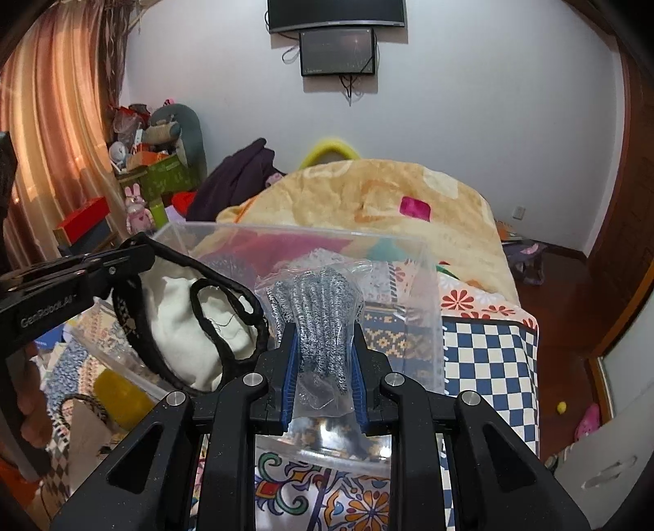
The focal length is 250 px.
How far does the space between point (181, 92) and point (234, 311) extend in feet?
6.213

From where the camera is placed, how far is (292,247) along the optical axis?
219mm

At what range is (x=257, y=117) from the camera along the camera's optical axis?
1323 mm

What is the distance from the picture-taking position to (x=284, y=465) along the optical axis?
0.130m

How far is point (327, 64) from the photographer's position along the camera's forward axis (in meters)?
0.992

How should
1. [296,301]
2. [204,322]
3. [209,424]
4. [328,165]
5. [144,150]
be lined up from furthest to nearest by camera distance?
1. [144,150]
2. [328,165]
3. [204,322]
4. [296,301]
5. [209,424]

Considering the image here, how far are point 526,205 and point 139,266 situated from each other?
190.2cm

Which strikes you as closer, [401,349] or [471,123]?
[401,349]

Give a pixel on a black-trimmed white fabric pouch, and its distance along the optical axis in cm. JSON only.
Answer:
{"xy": [180, 323], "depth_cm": 15.4}

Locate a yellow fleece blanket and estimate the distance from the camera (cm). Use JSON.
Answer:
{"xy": [368, 196], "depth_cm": 65.0}

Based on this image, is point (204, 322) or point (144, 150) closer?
point (204, 322)

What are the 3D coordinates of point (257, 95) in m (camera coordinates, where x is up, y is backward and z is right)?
(1.062, -1.229, -0.377)

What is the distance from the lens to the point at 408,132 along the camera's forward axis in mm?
1206

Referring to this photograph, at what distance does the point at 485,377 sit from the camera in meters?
0.161

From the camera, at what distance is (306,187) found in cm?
71.7

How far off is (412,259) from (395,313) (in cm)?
5.6

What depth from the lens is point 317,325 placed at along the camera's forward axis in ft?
0.392

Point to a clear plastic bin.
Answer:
(429, 294)

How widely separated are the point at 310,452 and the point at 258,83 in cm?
166.1

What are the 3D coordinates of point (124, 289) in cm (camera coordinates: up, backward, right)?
(-1.3, -13.8, -13.6)
